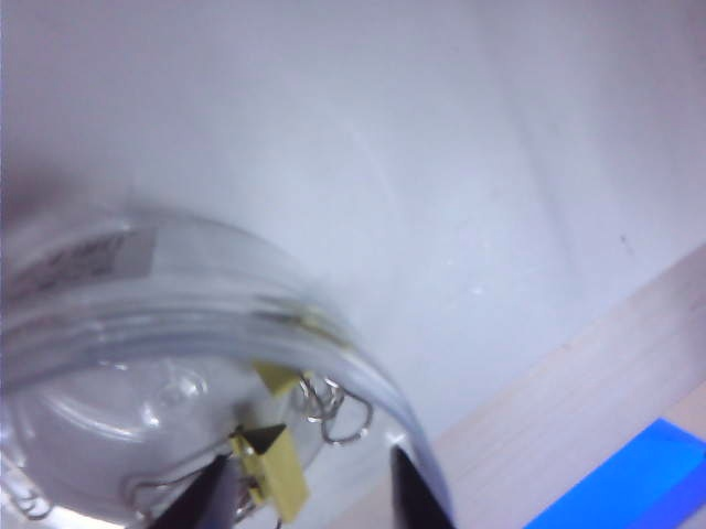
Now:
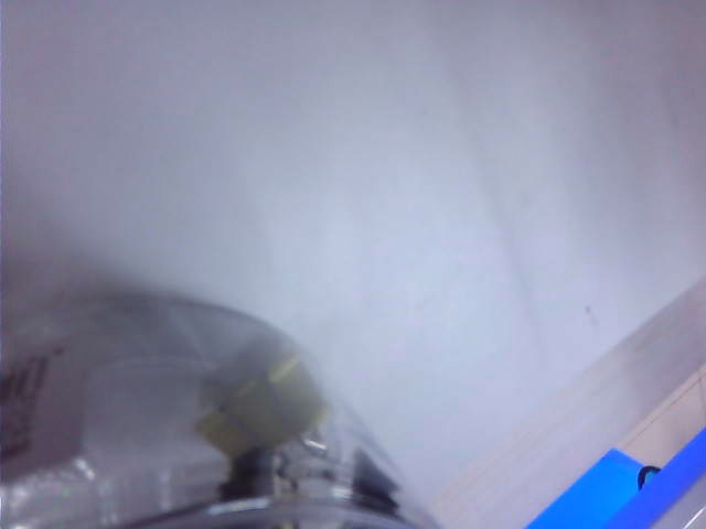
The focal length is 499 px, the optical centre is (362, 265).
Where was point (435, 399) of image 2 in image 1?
[473, 317]
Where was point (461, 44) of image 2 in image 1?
out of view
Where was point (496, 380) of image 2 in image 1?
[533, 304]
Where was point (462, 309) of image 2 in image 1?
[497, 232]
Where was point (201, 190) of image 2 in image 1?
[268, 114]
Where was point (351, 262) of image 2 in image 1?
[393, 183]
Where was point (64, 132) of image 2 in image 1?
[166, 65]
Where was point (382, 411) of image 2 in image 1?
[424, 323]
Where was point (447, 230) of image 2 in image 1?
[480, 157]
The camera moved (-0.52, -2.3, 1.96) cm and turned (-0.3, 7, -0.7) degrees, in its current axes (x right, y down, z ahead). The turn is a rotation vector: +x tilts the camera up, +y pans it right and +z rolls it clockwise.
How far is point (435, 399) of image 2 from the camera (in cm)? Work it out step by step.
Match in image 1: (473, 317)
Lens distortion: small
Corrected for the turn = (473, 317) rotated by (0.3, -7, 0.7) degrees = (410, 314)
Parallax in y = 314 - 399 = -85 px
Pixels from centre = 314 - 265 = 49 px
Depth = (focal length * move down - pixels from centre * move ahead) / parallax = (499 * (-2.3) - 49 * 1.96) / (-85) = (-1147.7 - 96.04) / (-85) = -1243.74 / (-85) = 14.6 cm
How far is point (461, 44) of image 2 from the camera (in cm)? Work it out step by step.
Match in image 1: out of view, so can't triangulate
Estimated depth: about 11.4 cm
